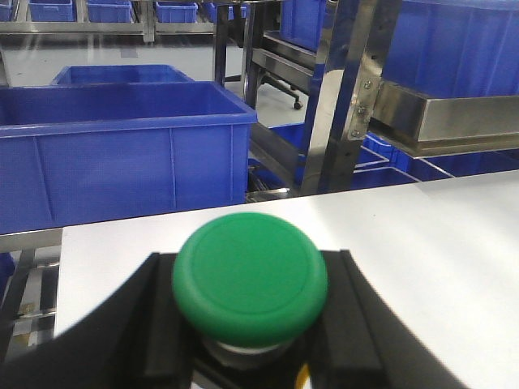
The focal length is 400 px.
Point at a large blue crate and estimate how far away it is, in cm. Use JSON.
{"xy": [112, 73], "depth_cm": 127.3}
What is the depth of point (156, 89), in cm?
91.7
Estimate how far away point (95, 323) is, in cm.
8.0
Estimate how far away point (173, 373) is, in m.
0.079
